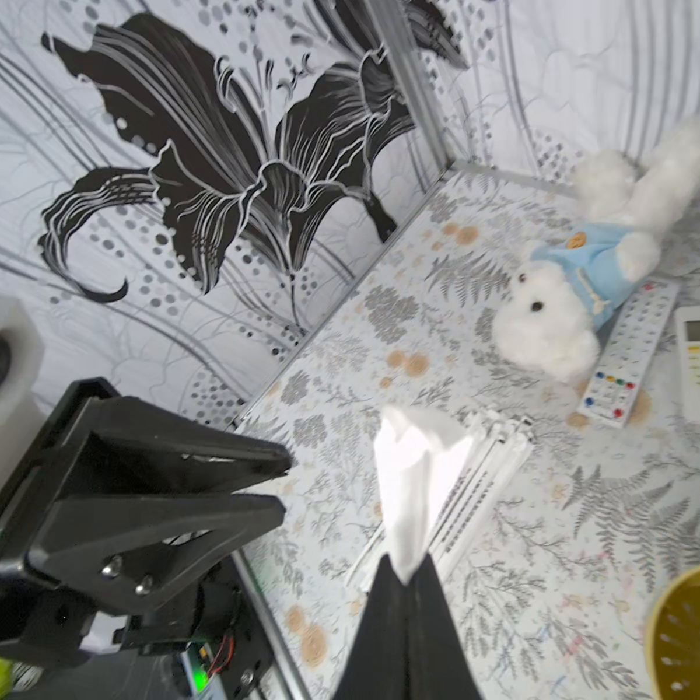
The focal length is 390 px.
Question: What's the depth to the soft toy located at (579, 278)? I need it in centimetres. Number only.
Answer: 43.3

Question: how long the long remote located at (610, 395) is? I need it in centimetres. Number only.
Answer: 17.6

